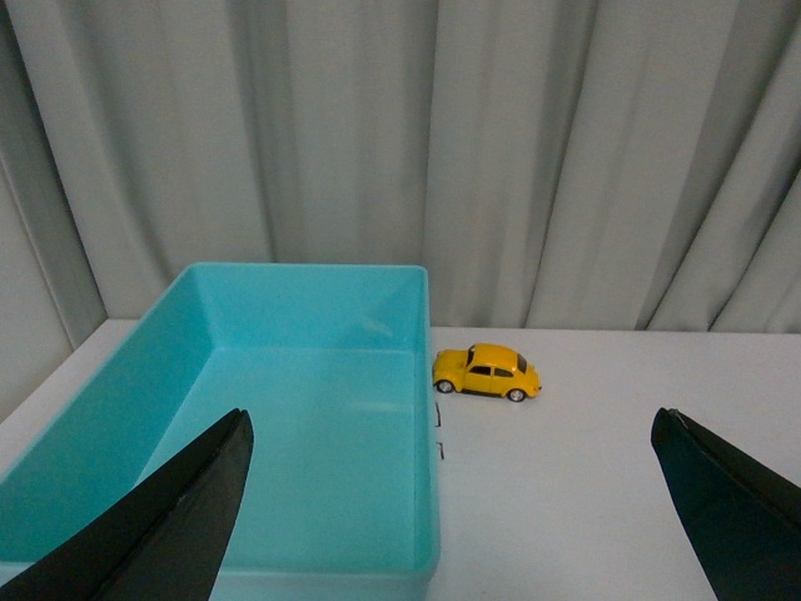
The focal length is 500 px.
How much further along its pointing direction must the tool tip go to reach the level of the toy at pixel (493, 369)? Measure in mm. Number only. 307
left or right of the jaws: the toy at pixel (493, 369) right
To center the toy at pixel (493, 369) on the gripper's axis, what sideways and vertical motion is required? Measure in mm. 81 to the right, 221 down
